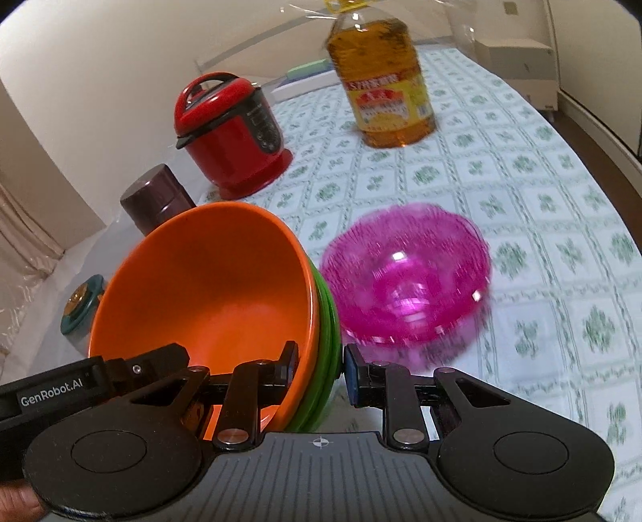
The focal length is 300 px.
- What depth does the camera see the spot at (244, 83) at?
- about 533 millimeters
- Can you estimate how far the spot at (372, 149) is from the spot at (247, 299)?
- about 510 millimeters
- Say how far the spot at (244, 83) is from the spot at (283, 126).
- about 340 millimeters
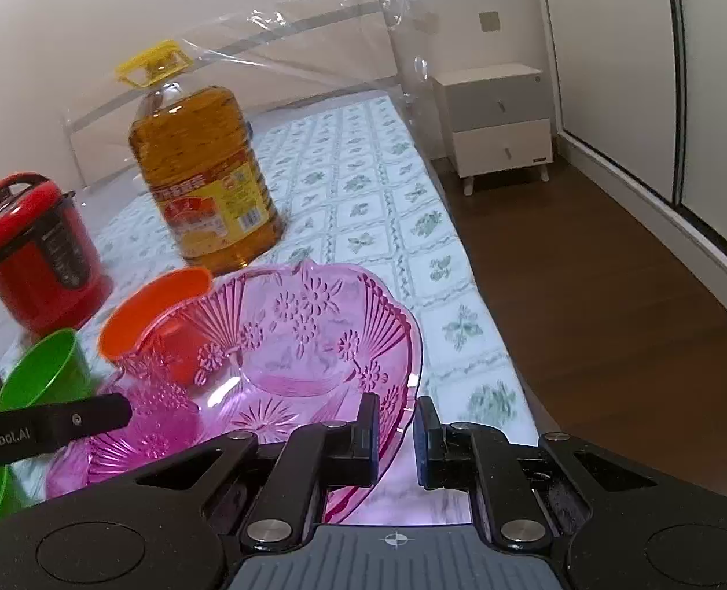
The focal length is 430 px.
- What depth does the camera see the spot at (221, 407) at?
- about 213 millimeters
- Can you estimate how far the spot at (340, 184) is from the spot at (224, 461)?
- about 698 millimeters
- Say how far the spot at (221, 407) is from the spot at (645, 446).
- about 851 millimeters
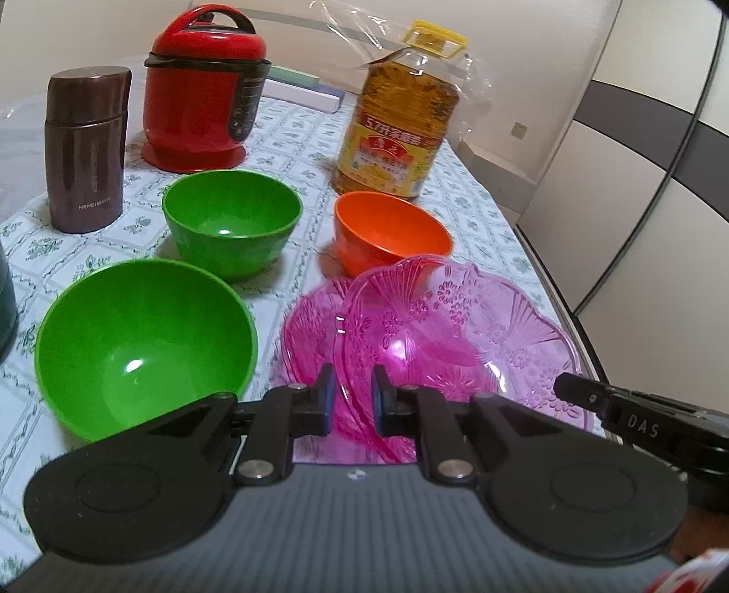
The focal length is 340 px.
- What depth does the camera see the spot at (502, 128) at?
- about 1741 millimeters
- Can you estimate how far the spot at (293, 152) is from the spot at (502, 128)?
- about 1619 millimeters
- Say how far the spot at (229, 159) is from the spot at (253, 335).
- about 453 millimeters
